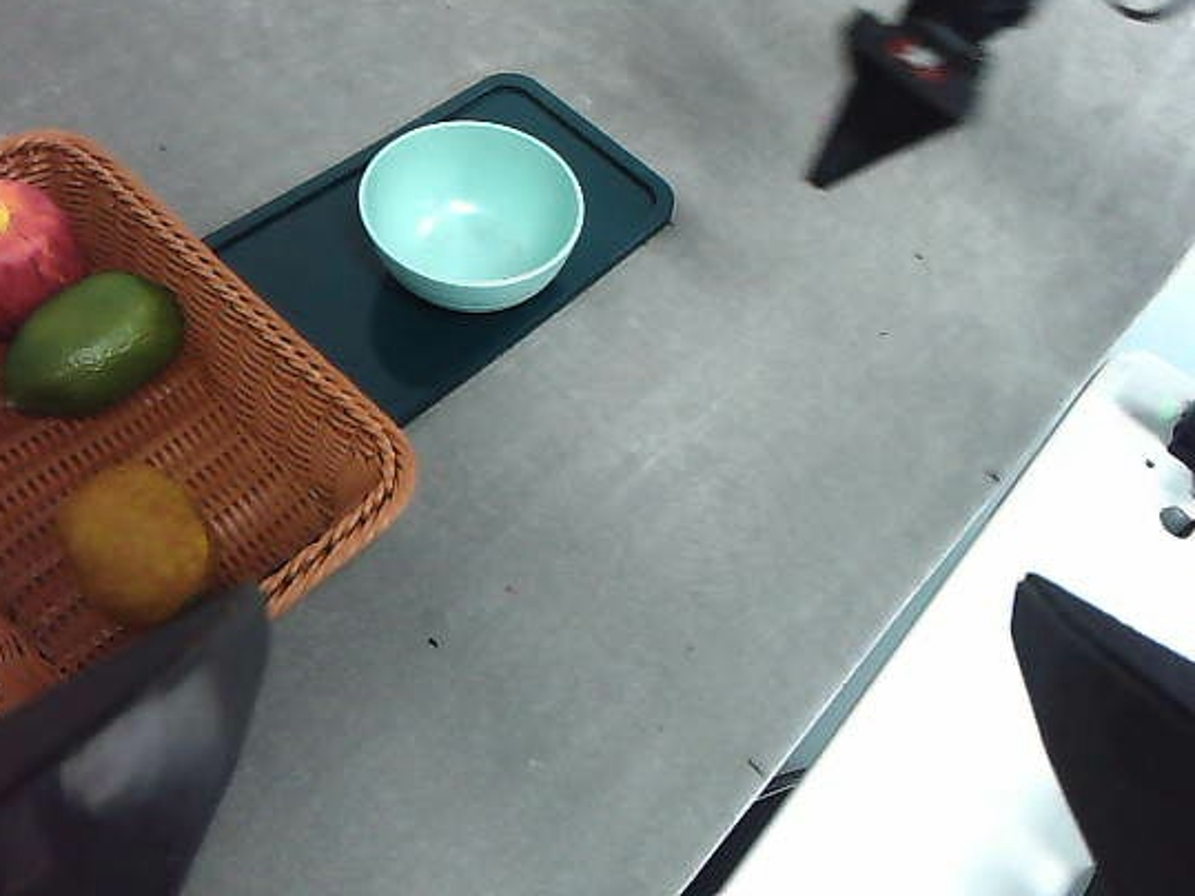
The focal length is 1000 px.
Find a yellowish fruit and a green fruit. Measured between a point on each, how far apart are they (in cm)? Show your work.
Yellowish fruit: at (136, 542), depth ≈ 41.6 cm
Green fruit: at (92, 342), depth ≈ 46.1 cm
Difference in the image plane ≈ 9.3 cm
Depth difference = 46.1 - 41.6 = 4.5 cm
Distance = sqrt(difference in the image plane^2 + depth difference^2) = sqrt(9.3^2 + 4.5^2) = 10.3 cm
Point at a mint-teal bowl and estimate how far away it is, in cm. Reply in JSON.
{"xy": [471, 214], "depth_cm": 60.5}
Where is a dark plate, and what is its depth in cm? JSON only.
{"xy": [624, 205], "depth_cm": 63.9}
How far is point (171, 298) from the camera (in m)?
0.494
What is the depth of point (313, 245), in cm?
58.3
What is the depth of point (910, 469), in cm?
56.5
